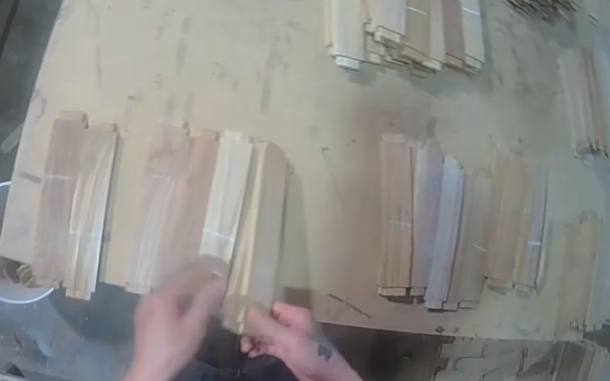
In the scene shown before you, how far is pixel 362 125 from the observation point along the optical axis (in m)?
0.61

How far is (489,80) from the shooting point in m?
0.69

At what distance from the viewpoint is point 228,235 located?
523 mm

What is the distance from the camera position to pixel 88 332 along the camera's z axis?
113.7 cm

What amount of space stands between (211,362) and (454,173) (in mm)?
512

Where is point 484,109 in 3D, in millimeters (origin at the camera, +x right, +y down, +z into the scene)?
(334, -143, 681)

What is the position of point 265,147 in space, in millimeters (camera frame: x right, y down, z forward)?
(-49, -54, 515)

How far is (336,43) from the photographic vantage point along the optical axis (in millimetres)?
585

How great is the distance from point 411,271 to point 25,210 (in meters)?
0.56

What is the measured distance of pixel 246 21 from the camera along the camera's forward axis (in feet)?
1.82

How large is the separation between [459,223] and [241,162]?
1.241 feet

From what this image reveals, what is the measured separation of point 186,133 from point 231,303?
0.23m

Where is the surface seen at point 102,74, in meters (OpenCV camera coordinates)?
(-0.266, -0.162, 0.486)

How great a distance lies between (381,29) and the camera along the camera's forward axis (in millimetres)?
561

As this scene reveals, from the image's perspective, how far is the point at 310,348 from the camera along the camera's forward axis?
1.395 feet

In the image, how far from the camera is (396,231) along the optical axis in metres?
0.60

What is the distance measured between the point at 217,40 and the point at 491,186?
1.703 ft
